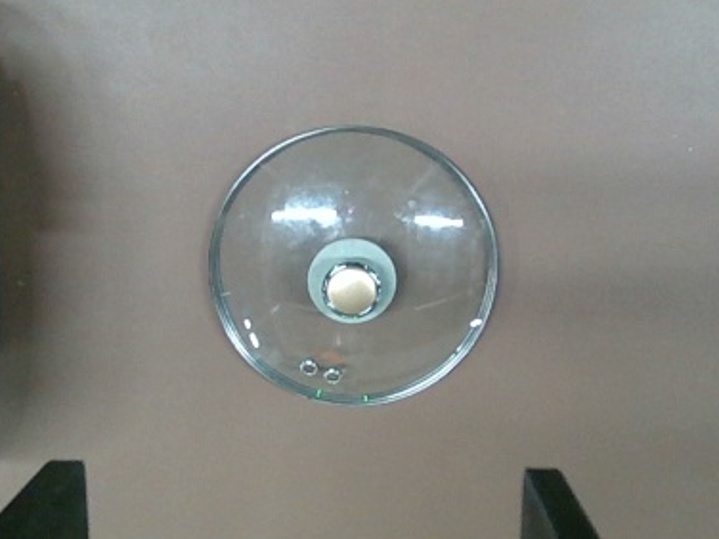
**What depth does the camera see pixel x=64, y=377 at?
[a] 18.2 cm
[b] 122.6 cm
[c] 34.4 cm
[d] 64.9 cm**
d

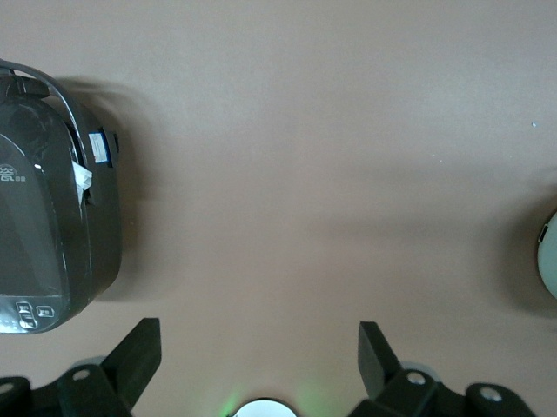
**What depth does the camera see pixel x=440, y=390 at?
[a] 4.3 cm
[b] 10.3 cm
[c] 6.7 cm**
b

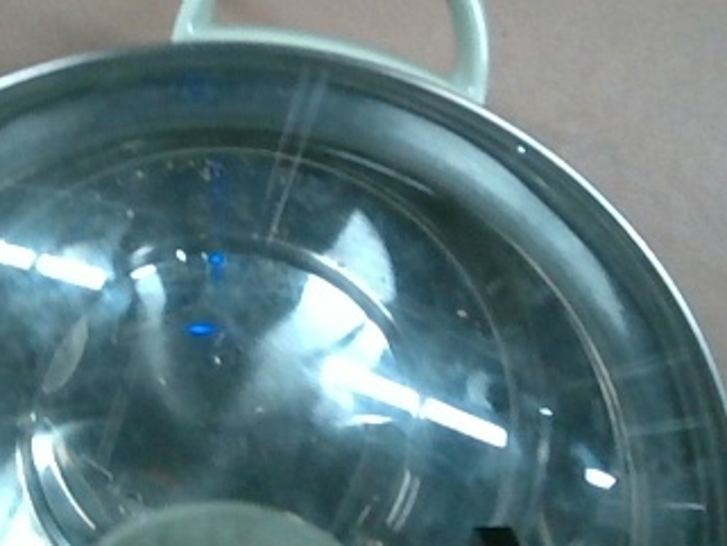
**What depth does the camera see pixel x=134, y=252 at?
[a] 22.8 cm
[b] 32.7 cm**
a

